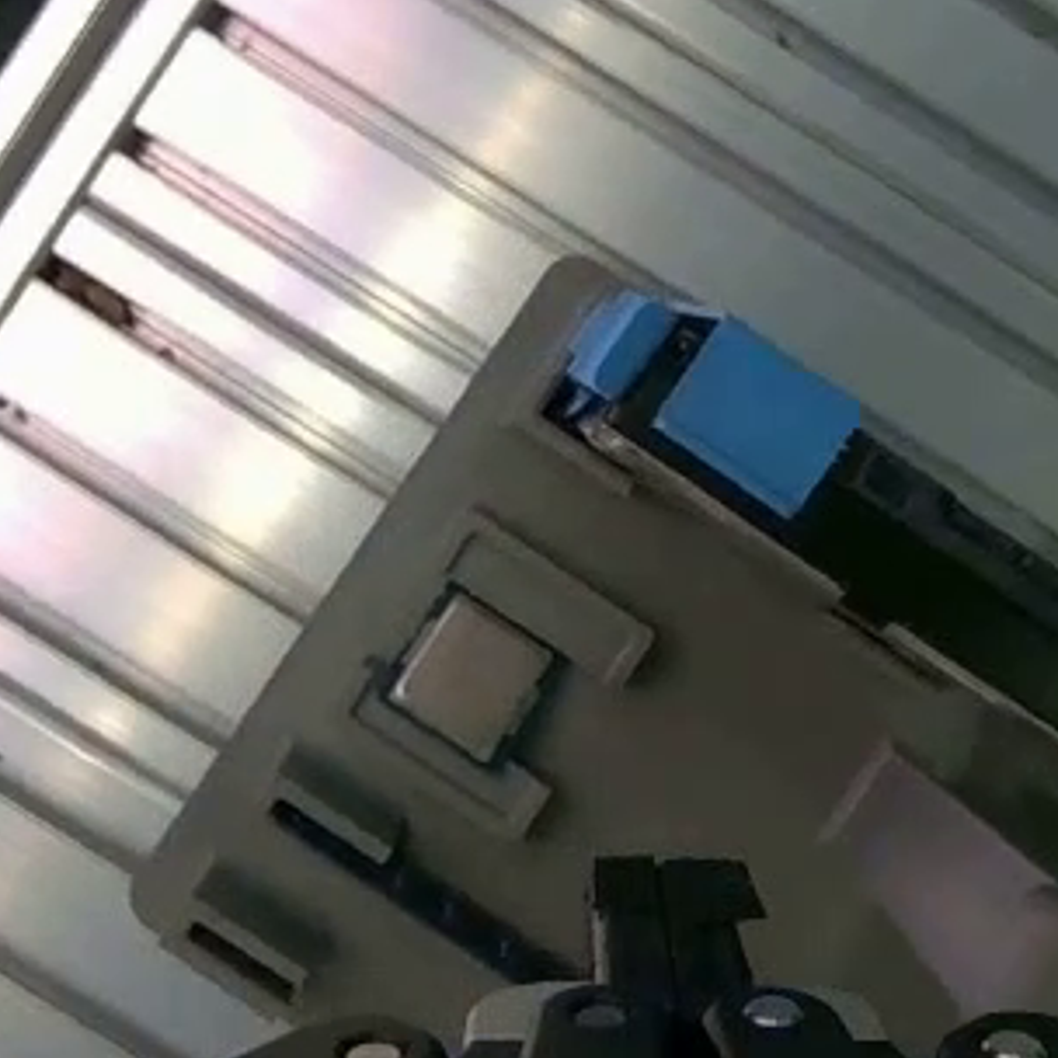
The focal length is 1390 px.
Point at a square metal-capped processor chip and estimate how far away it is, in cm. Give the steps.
Location: (468, 676)
Edge pixels: (415, 639), (528, 715)
Span in pixels = √((528 - 415)² + (715 - 639)²) = 136 px
True span ≈ 3.4 cm
Distance from the camera = focal length · true span / span in pixels = 1390 · 3.4 / 136 = 34.8 cm
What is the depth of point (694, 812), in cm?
35.9
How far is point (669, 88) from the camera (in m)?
0.373
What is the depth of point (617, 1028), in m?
0.112
